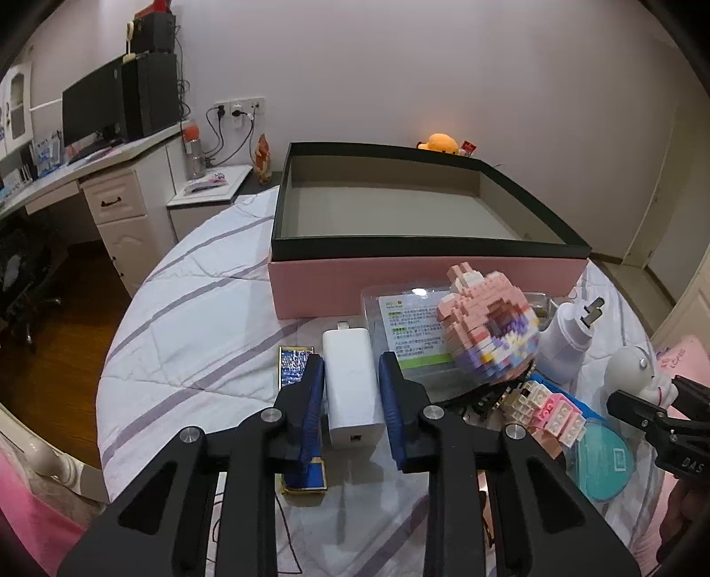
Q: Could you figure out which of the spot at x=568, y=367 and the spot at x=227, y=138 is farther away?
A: The spot at x=227, y=138
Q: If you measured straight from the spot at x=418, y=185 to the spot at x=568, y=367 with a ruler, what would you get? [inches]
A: 12.1 in
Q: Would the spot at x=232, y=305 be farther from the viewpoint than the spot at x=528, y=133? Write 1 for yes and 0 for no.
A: 0
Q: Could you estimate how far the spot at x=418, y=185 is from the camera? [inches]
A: 14.2 in
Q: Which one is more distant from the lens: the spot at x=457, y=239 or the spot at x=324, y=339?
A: The spot at x=457, y=239
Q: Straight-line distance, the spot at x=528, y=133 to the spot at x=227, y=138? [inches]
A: 64.2 in
